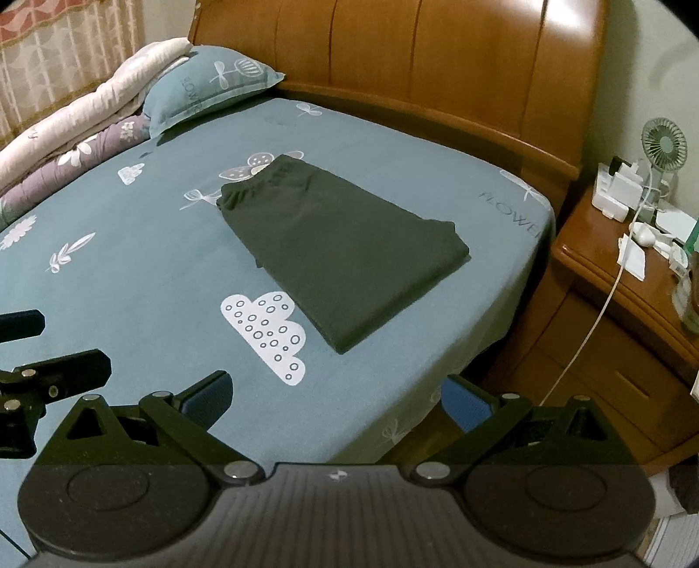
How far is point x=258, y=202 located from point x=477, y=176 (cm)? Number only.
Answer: 41.3
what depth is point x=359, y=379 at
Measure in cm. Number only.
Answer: 30.1
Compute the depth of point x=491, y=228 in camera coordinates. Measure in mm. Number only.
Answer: 451
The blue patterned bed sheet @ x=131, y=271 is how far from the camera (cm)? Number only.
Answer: 41.2
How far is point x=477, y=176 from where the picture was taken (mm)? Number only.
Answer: 561
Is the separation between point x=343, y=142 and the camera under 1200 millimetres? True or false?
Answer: True.
